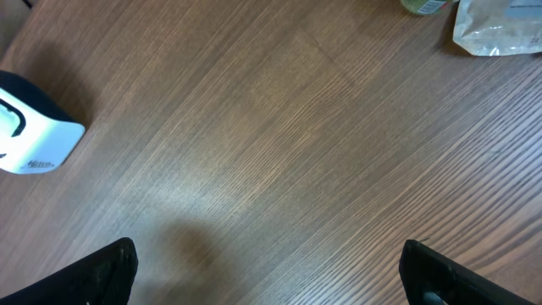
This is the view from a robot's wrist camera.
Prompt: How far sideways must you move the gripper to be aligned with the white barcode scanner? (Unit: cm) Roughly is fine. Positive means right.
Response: -26

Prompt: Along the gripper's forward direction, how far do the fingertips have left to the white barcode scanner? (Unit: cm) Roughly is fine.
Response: 22

